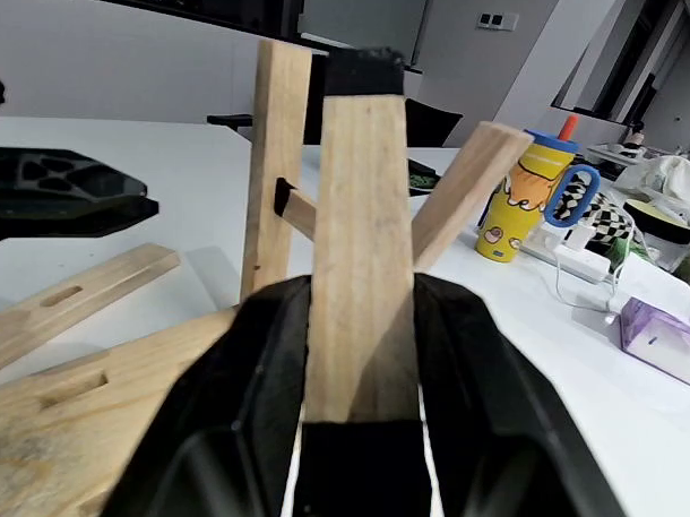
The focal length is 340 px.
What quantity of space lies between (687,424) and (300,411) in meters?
0.475

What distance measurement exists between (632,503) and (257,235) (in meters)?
0.364

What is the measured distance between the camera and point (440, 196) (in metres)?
0.170

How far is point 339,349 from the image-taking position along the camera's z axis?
85 mm

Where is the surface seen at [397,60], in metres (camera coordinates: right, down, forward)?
(0.021, -0.079, 0.140)

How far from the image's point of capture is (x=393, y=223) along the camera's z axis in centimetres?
9.5

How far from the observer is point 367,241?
0.308 ft

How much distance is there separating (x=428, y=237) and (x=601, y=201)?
27.48 inches

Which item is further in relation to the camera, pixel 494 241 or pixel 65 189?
pixel 494 241

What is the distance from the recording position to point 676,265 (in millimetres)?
612

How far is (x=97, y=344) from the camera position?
11.07 inches

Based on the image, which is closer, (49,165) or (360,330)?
(360,330)

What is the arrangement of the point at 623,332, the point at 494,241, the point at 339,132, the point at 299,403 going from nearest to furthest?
the point at 299,403
the point at 339,132
the point at 623,332
the point at 494,241

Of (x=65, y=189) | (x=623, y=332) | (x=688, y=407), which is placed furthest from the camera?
(x=623, y=332)

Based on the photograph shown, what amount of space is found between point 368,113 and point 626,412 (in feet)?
1.360

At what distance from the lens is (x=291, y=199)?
0.863 feet

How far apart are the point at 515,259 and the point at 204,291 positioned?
0.525 m

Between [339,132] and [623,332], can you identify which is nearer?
[339,132]

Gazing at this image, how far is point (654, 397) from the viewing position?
1.211 feet

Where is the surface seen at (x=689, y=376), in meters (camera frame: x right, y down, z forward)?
(0.422, 0.144, 0.400)

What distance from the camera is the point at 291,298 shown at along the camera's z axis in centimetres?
7.7

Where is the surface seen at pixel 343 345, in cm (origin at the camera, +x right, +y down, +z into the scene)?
(0.0, 2.2, 8.5)

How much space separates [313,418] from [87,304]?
0.302 m
